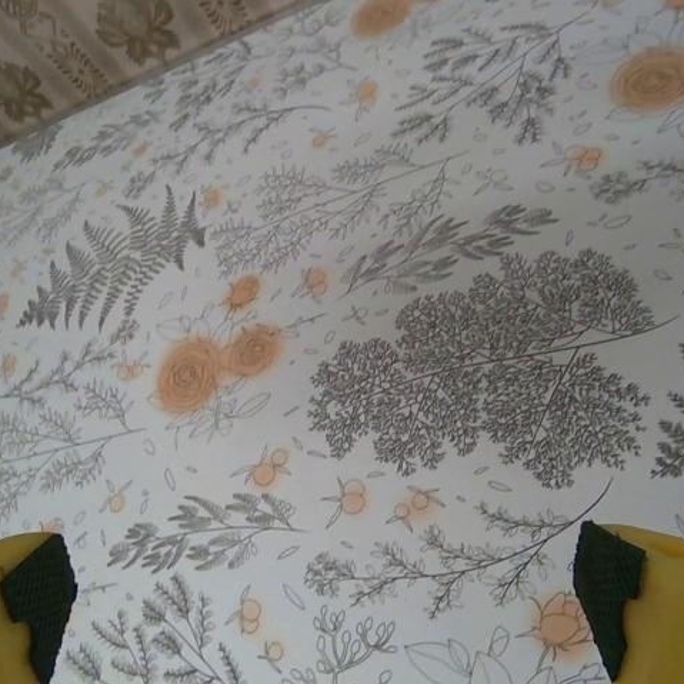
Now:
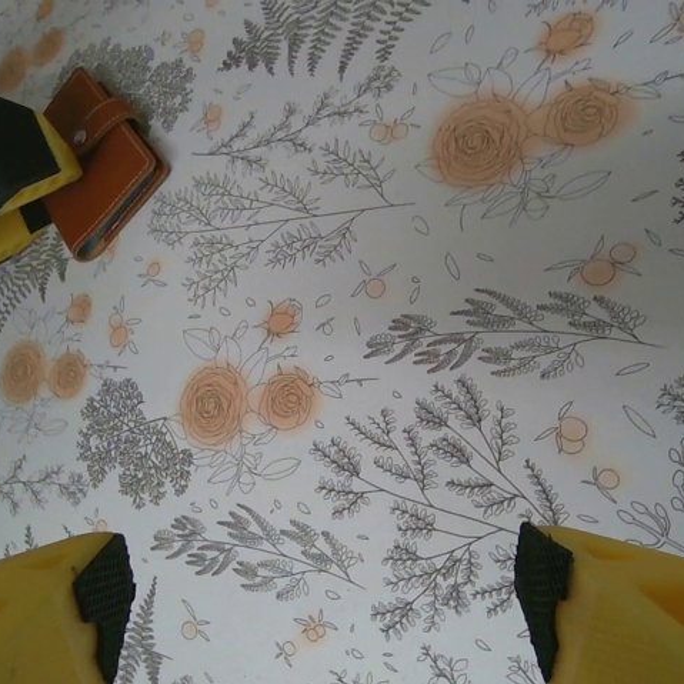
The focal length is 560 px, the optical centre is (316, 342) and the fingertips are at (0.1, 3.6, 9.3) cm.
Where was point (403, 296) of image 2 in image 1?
[136, 508]
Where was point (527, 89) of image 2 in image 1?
[219, 333]
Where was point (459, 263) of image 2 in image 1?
[174, 476]
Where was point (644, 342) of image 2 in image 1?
[295, 528]
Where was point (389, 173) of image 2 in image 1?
[129, 405]
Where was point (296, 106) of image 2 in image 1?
[68, 354]
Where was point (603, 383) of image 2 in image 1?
[269, 567]
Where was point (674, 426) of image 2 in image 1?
[316, 597]
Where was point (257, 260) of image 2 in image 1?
[34, 486]
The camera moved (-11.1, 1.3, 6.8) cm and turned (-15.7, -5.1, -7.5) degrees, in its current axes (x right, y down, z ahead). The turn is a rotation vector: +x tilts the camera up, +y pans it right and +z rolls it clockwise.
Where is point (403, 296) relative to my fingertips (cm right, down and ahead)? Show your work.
Match in image 1: (136, 508)
Lens distortion: small
Corrected for the turn = (136, 508) rotated by (15.7, 5.1, 7.5) degrees = (186, 328)
Disparity in x = 186 - 403 = -217 px
Pixels from centre = 186 - 316 = -130 px
Depth = (focal length * move right - pixels from centre * move ahead) / disparity = (560 * (-11.1) - (-130) * 6.8) / (-217) = (-6216 - (-884)) / (-217) = -5332 / (-217) = 24.6 cm
Right of the camera = (x - centre x) * depth / focal length = (403 - 316) * 24.6 / 560 = 3.8 cm
Down from the camera = (y - centre y) * depth / focal length = (296 - 342) * 24.6 / 560 = -2.0 cm
From the fingertips = (right, down, depth) - fingertips = (3.8, -2.0, 24.6) - (0.1, 3.6, 9.3) = (3.7, -5.6, 15.3) cm
Between the fingers? no
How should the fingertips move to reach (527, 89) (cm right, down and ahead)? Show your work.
Match in image 1: (219, 333)
Lens distortion: small
Corrected for the turn = (219, 333) rotated by (15.7, 5.1, 7.5) degrees = (279, 166)
Disparity in x = 279 - 527 = -248 px
Pixels from centre = 279 - 316 = -37 px
Depth = (focal length * move right - pixels from centre * move ahead) / disparity = (560 * (-11.1) - (-37) * 6.8) / (-248) = (-6216 - (-251.6)) / (-248) = -5964.4 / (-248) = 24.0 cm
Right of the camera ≈ 9.2 cm
Down from the camera ≈ -11.0 cm
From the fingertips = (right, down, depth) - fingertips = (9.2, -11.0, 24.0) - (0.1, 3.6, 9.3) = (9.1, -14.6, 14.7) cm
Between the fingers? no
